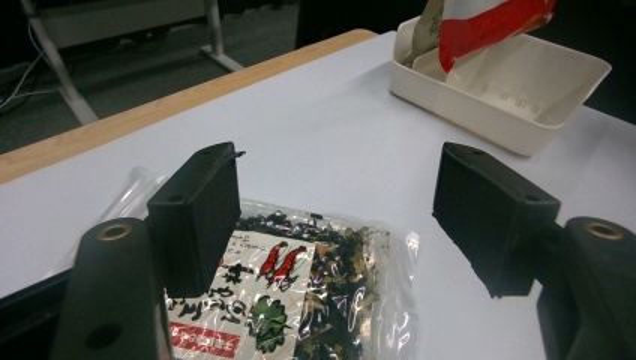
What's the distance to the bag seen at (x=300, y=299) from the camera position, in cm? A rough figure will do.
22 cm.

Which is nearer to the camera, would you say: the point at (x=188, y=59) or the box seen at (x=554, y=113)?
The box seen at (x=554, y=113).

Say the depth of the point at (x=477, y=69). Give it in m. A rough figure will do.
0.49 m.

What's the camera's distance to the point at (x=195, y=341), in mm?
199 mm.

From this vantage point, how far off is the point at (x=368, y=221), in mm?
298 mm.

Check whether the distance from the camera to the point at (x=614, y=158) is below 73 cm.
Yep.

